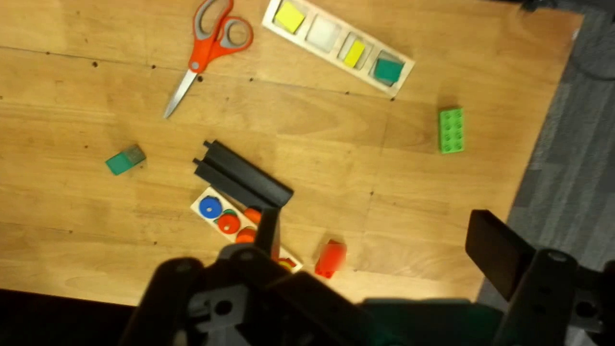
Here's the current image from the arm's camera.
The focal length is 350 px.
<question>How distant is pixel (358, 159) from pixel (202, 287)?
a. 10.3 inches b. 60.0 inches c. 33.3 inches d. 18.5 inches</question>
<answer>d.</answer>
<question>depth of pixel (358, 159)
a. 4.7 inches b. 13.1 inches c. 7.8 inches d. 22.0 inches</question>
<answer>d.</answer>
<question>What's the depth to pixel (205, 152)?
a. 14.3 inches b. 22.4 inches</question>
<answer>b.</answer>
<question>does pixel (115, 44) sit further than 30 inches away from the lens
a. No b. Yes</question>
<answer>a.</answer>
<question>How far is pixel (396, 264) from where the picture was taken?
a. 50.1 inches b. 24.6 inches</question>
<answer>b.</answer>
<question>Say how much deeper pixel (282, 55) sits than pixel (202, 287).
a. 15.9 inches b. 34.0 inches</question>
<answer>a.</answer>
